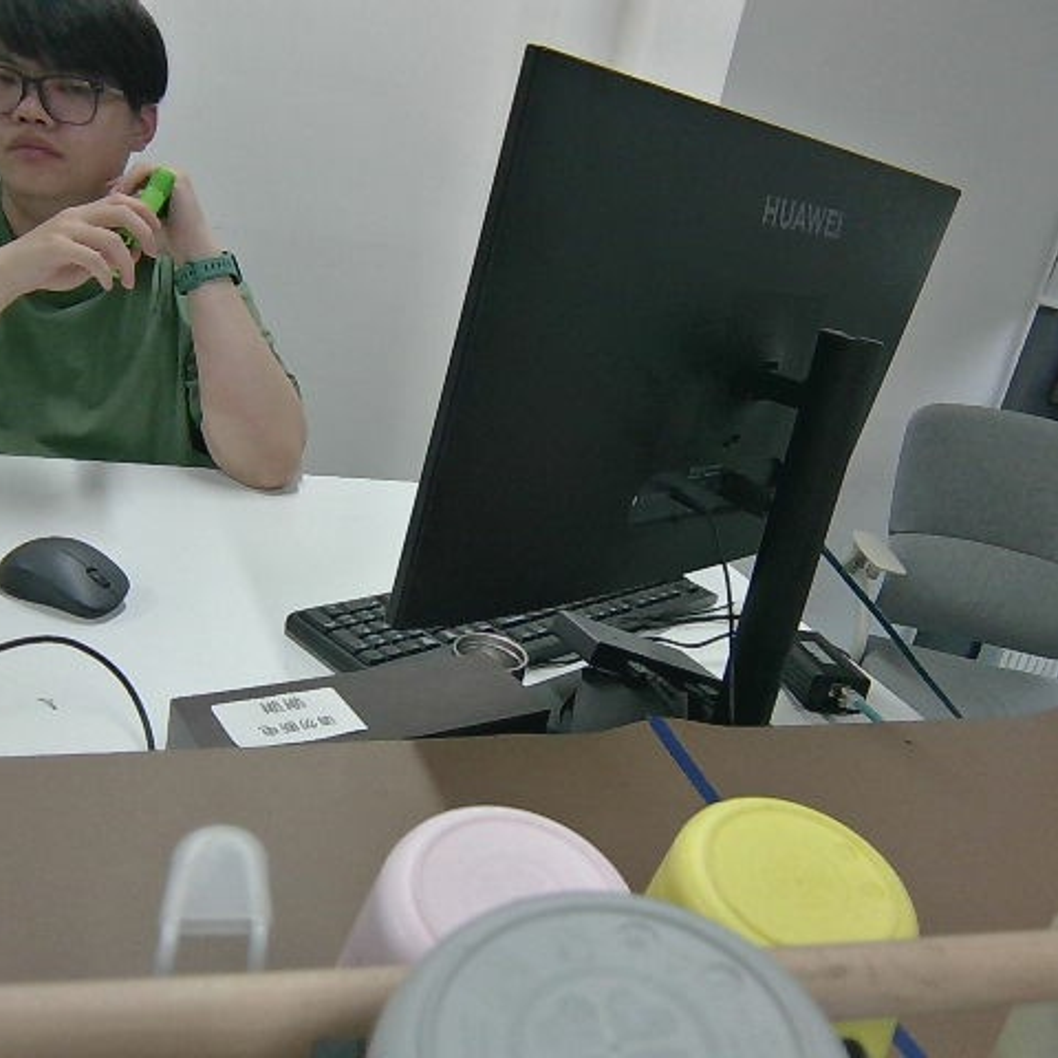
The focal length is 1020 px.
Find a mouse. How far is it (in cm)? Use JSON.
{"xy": [65, 574], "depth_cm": 80.0}
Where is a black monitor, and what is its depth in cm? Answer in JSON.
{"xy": [697, 276], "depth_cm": 61.3}
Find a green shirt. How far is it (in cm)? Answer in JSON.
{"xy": [80, 373], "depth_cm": 110.8}
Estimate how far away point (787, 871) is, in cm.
23.5
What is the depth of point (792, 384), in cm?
67.6
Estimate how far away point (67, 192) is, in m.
1.04
